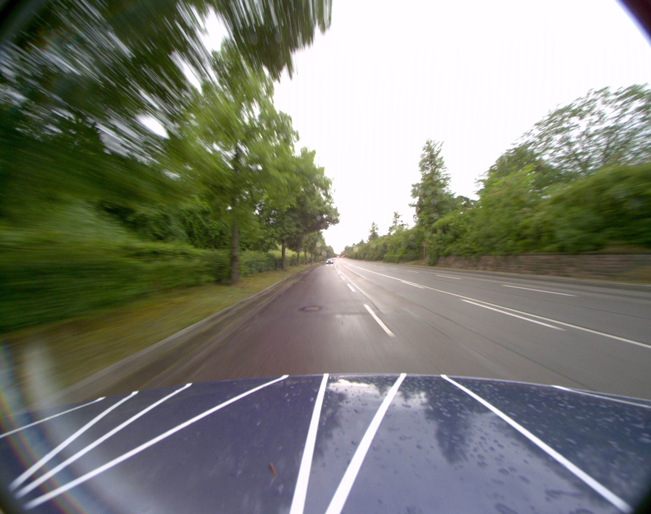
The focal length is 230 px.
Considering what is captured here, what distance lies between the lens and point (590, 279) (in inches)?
406

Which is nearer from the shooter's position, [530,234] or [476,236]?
[530,234]

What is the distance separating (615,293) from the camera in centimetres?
851

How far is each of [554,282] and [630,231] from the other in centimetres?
324

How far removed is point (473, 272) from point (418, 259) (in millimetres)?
15585

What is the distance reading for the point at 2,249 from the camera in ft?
17.7

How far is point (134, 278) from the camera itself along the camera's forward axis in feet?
17.2

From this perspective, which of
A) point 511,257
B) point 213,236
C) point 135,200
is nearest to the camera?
point 135,200

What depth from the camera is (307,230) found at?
61.2 ft

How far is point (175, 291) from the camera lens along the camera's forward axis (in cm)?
668

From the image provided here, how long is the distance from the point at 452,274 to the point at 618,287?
9.12 metres

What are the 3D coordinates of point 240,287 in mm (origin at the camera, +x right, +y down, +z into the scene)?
(-3775, 1208, 10008)

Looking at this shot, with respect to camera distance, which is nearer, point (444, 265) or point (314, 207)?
point (314, 207)

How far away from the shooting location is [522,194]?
1623 cm

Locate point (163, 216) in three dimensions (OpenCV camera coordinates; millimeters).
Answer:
(-2509, -657, 3505)

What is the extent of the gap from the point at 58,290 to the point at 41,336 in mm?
705

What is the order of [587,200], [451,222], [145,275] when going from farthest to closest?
[451,222]
[587,200]
[145,275]

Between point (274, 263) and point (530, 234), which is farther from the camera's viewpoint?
point (274, 263)

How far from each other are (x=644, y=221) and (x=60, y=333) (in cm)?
1960

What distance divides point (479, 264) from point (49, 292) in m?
21.5

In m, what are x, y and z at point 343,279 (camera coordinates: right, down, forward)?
(1.24, 1.48, 17.09)

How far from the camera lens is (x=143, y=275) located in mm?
5512

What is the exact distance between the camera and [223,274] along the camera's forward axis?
942 centimetres
